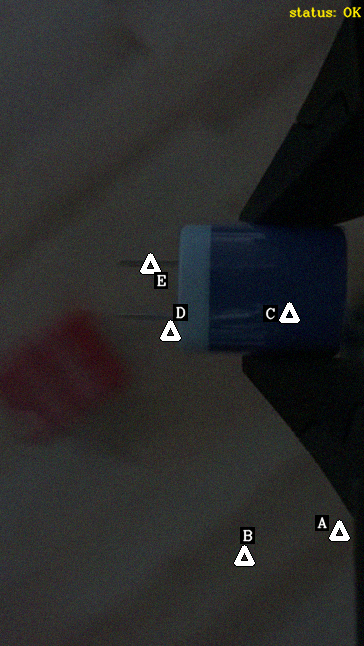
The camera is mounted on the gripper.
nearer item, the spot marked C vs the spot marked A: the spot marked C
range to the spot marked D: 9.4 in
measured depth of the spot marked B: 9.8 in
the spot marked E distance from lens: 9.3 in
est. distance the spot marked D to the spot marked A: 6.0 in
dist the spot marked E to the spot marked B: 6.8 in
